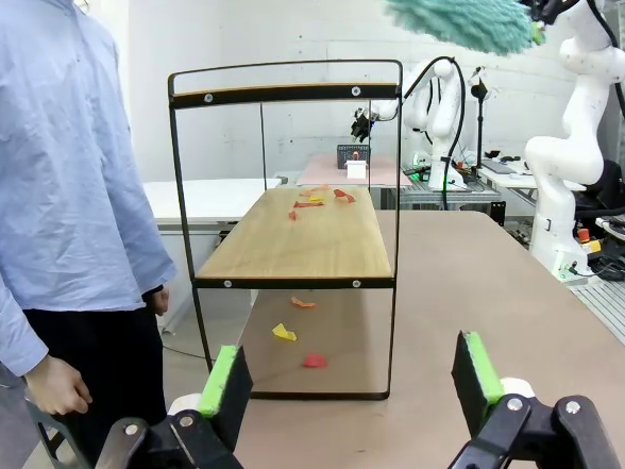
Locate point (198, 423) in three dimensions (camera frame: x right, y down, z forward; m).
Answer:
(-0.031, 0.051, 0.092)

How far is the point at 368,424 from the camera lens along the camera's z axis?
383 millimetres

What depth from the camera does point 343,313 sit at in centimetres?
61.3

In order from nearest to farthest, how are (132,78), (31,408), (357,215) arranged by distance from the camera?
(357,215)
(31,408)
(132,78)

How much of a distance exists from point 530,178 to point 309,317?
6.843ft

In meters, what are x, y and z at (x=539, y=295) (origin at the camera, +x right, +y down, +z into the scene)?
(0.421, 0.113, 0.625)

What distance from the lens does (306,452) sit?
1.145ft

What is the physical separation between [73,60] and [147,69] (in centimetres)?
163.8

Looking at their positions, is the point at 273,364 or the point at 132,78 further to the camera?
the point at 132,78

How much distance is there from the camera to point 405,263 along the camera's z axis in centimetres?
78.4

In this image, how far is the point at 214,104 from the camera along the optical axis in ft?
1.050

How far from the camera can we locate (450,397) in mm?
413

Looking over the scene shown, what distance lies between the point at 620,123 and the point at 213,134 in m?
3.795

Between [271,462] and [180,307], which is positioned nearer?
[271,462]

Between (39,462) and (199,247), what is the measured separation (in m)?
1.363

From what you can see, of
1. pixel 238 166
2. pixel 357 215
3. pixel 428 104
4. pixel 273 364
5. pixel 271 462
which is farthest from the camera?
pixel 238 166

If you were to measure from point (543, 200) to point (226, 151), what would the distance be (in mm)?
3056

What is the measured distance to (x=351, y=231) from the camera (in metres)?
0.492

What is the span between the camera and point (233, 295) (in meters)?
2.600

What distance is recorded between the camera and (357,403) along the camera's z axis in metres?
0.417

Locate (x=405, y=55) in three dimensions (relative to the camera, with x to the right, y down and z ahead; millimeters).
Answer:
(872, -1686, 3299)

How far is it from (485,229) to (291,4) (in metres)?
3.134

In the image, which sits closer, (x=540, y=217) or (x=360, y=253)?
(x=360, y=253)
